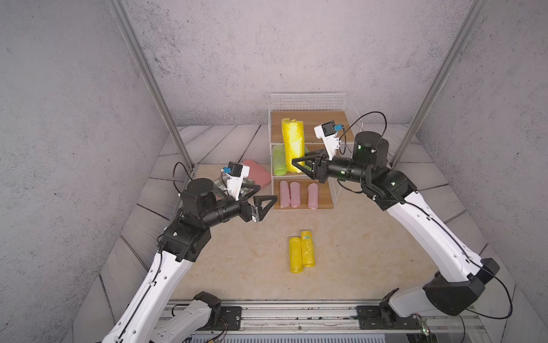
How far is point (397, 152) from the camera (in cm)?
119.6
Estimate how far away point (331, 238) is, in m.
0.95
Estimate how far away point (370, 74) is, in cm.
90.3
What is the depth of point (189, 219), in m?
0.48
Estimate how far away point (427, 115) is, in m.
1.00
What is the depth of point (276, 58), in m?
0.86
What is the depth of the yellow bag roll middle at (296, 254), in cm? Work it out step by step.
Edges: (295, 236), (296, 273)
Real size ~ 14.1 cm
Size in the image = sqrt((296 - 295)**2 + (273 - 236)**2) = 37 px
Focal length ~ 220 px
Depth = focal length * real size / size in the image = 220 * 14.1 / 37 = 83.8 cm
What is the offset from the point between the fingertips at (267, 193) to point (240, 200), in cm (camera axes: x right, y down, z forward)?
-6.3, 1.4, -8.6
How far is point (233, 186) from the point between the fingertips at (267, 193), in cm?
11.6
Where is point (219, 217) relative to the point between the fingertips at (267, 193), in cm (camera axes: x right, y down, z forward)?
-11.2, 5.4, -9.9
